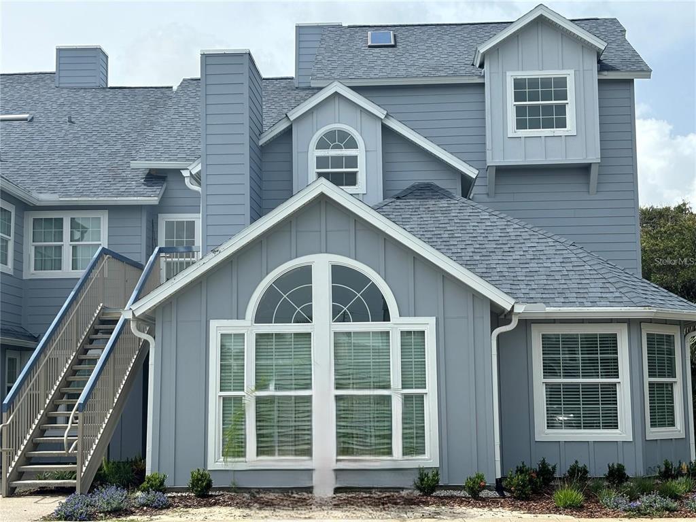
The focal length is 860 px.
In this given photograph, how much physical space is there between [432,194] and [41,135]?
9996 mm

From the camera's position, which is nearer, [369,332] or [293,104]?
[369,332]

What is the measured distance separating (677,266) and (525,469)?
2212cm

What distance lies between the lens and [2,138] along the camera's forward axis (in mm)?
20172

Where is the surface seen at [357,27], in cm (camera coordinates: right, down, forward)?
(25, -591, 2172)

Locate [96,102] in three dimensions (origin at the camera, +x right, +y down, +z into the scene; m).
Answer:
(-6.35, -4.00, 21.72)

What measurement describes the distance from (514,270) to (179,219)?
7.86 m

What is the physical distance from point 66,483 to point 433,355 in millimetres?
5429

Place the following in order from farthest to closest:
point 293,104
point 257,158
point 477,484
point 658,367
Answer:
point 293,104
point 257,158
point 658,367
point 477,484

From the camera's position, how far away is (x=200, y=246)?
53.3 feet

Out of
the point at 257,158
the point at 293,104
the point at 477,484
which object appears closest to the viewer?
the point at 477,484

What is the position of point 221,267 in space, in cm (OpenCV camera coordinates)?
(-180, 9, 1216)

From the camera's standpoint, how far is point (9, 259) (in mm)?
17219

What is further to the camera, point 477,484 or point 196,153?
point 196,153

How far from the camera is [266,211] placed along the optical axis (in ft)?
55.8

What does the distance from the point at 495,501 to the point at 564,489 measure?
92 centimetres

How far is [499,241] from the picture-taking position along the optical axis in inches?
567

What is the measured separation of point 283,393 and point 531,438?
3.91 metres

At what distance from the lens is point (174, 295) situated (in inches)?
480

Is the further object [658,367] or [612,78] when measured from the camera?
[612,78]

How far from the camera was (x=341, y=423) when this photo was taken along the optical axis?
11898 mm

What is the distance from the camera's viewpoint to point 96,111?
2138cm

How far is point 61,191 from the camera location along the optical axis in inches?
705
